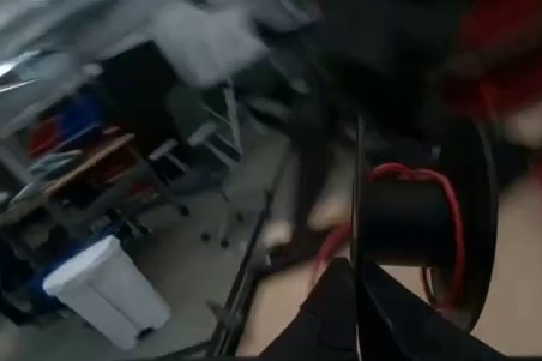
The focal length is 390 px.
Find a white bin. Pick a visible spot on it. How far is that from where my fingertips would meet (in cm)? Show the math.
Where the fingertips would meet: at (364, 278), depth ≈ 11.0 cm
White bin: at (98, 283), depth ≈ 216.6 cm
Forward = object depth − fingertip depth = 216.6 − 11.0 = 205.6 cm
Right of the fingertips ≈ -130.2 cm
Down from the fingertips ≈ 39.1 cm
Total distance = √(forward² + right² + down²) = √(205.6² + (-130.2)² + 39.1²) = 246.5 cm
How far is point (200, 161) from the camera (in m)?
3.112
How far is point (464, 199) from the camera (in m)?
0.124
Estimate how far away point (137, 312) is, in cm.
234.9
